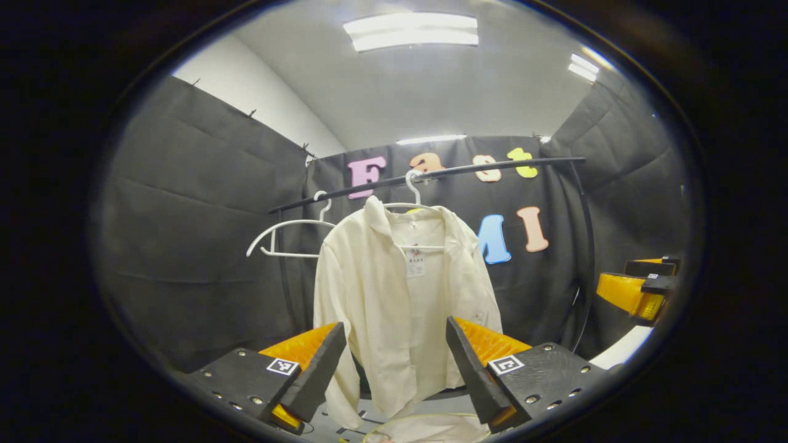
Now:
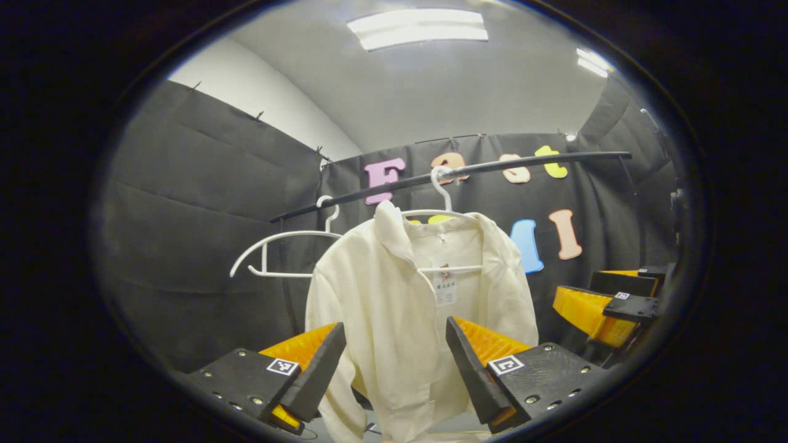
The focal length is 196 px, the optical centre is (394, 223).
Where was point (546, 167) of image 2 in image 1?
[517, 168]
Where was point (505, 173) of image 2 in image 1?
[477, 173]
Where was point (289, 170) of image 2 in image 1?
[278, 166]
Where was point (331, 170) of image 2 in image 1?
[316, 166]
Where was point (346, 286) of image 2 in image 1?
[345, 255]
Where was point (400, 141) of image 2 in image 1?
[382, 141]
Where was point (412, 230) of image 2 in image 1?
[391, 218]
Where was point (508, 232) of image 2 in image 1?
[476, 225]
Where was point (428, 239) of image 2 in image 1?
[403, 224]
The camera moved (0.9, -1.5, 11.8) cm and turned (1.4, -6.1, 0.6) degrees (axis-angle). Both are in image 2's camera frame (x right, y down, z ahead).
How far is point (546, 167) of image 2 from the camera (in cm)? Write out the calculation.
Same point in image 1: (517, 168)
Lens distortion: too large to triangulate
Estimated depth ~ 88.6 cm
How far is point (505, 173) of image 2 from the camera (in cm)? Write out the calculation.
Same point in image 1: (477, 173)
Lens distortion: too large to triangulate
Estimated depth ~ 104.1 cm
